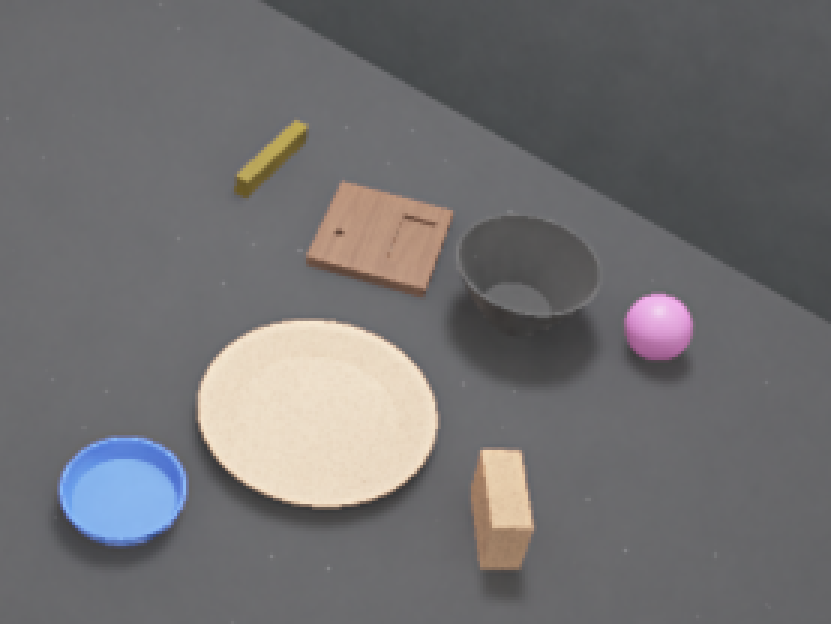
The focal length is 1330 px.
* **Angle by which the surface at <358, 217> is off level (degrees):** 1
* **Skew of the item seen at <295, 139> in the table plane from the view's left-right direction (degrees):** 61
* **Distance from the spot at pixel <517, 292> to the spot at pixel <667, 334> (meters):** 0.105
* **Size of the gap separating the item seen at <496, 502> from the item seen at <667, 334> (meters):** 0.144
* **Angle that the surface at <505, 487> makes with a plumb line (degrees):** 89
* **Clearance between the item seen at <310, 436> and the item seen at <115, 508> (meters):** 0.023
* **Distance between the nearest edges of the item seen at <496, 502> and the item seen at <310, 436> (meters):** 0.031
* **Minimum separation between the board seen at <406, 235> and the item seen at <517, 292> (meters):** 0.031
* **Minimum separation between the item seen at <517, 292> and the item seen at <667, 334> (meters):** 0.030
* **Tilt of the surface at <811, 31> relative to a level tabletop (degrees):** 90
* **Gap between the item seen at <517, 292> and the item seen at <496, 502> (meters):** 0.102
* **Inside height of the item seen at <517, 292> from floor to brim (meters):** 0.041
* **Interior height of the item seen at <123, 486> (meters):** 0.012
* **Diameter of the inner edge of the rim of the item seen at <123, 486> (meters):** 0.068
